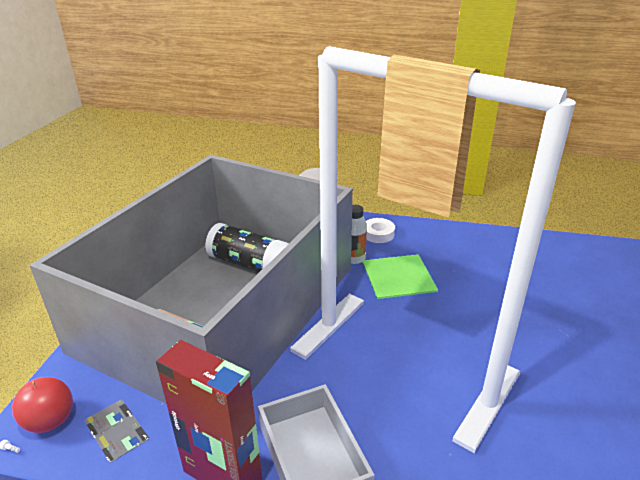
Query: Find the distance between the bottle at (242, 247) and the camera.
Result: 96.6cm
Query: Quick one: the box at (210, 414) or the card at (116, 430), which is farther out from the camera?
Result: the card
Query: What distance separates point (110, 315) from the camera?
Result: 70.0cm
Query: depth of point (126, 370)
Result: 75.8cm
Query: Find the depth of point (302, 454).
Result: 67.9cm
